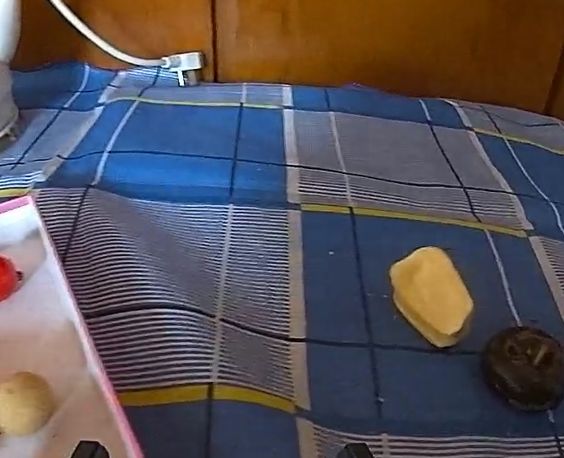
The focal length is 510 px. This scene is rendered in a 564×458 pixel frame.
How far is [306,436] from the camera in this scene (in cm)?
18.7

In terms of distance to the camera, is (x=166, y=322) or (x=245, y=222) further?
(x=245, y=222)

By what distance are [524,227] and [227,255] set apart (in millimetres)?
217

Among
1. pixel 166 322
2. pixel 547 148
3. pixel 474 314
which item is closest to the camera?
pixel 166 322

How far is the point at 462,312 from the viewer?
23.2 centimetres

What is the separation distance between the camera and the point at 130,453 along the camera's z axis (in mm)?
153

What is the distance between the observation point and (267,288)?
10.59 inches

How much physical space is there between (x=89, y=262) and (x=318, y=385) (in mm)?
140

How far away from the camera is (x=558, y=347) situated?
8.79 inches

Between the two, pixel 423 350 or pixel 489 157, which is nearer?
pixel 423 350

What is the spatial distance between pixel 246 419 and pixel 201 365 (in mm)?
32

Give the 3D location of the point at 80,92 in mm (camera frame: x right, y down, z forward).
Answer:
(-198, -146, 473)

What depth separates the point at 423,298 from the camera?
0.806ft

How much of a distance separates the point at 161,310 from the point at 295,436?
0.09m

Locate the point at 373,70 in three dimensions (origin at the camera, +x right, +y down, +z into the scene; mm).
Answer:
(100, -172, 518)

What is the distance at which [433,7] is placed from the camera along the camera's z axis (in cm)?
47.4

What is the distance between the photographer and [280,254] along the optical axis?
0.958 feet

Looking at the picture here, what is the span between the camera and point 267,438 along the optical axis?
0.18 metres

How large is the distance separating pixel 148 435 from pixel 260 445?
4.7cm

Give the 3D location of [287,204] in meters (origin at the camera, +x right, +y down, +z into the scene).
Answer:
(0.004, -0.016, 0.328)

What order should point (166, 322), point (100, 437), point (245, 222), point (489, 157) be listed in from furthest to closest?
point (489, 157)
point (245, 222)
point (166, 322)
point (100, 437)

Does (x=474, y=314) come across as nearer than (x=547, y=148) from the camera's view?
Yes

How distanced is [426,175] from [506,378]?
0.647 feet
